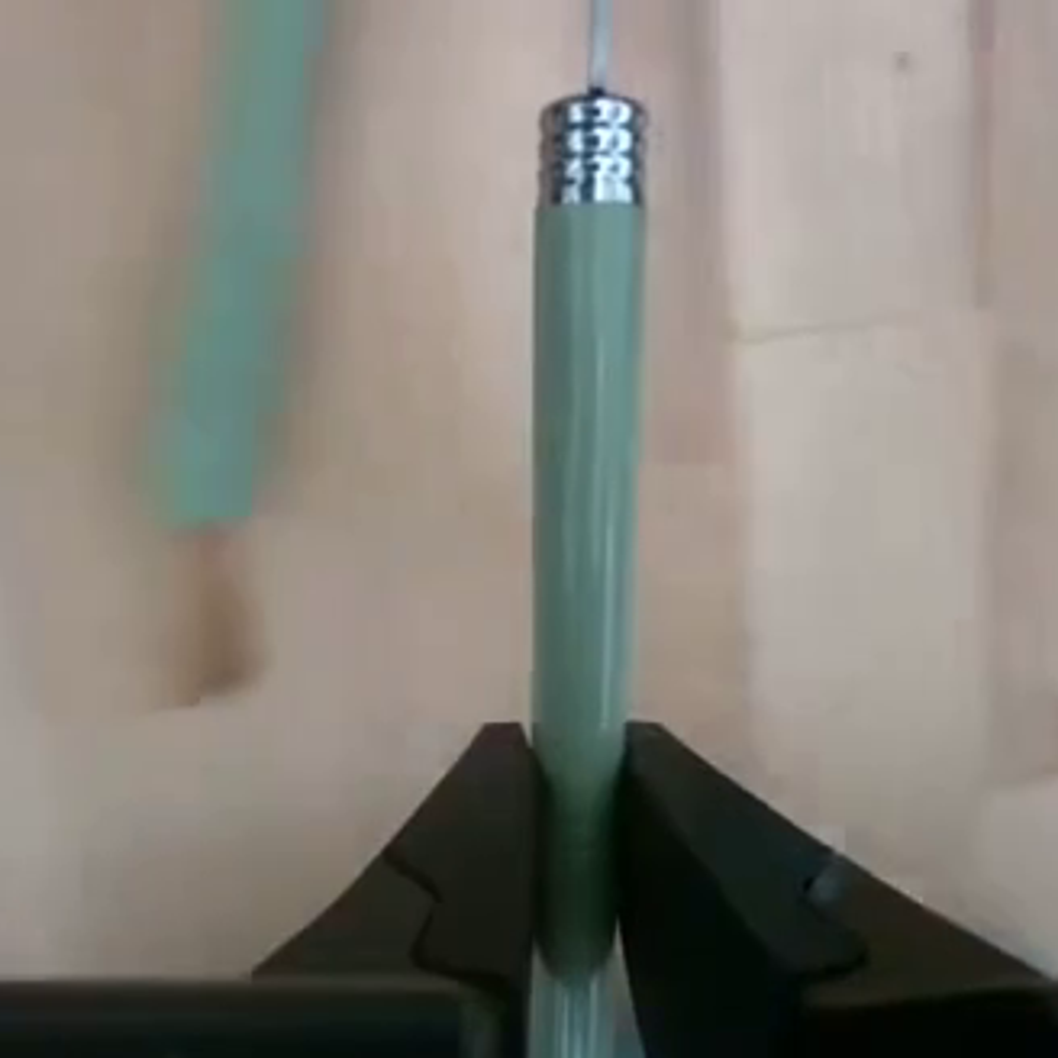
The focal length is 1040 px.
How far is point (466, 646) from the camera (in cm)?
18.2
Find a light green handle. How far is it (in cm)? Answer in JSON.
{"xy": [591, 237], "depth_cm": 7.8}
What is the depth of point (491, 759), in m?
0.094
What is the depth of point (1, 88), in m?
0.153
